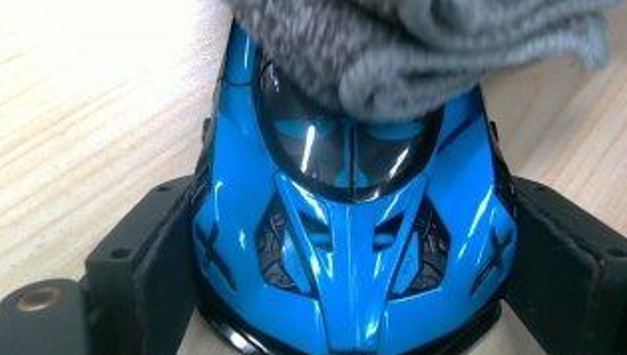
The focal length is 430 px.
(1) Report the depth value at the blue toy car at (351, 236). In mm, please.
Solution: 77
(2) Please report the distance between the lens and pixel (50, 128). In mm, please.
Solution: 128
(3) From where the camera stands, is pixel (492, 158) or pixel (96, 78) closer?
Solution: pixel (492, 158)
(4) camera to pixel (204, 328) distance pls
In mm, please.
Solution: 97
